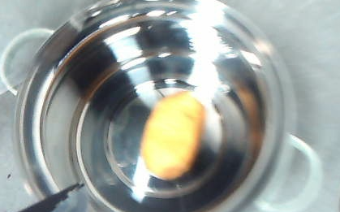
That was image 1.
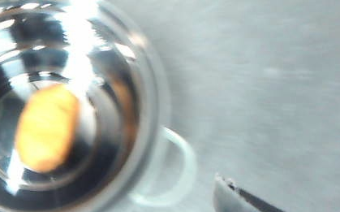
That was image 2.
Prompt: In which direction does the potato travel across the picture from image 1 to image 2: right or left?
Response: Left

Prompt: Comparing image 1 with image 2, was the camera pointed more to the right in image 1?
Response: No

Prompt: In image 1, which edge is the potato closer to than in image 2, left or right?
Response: Right

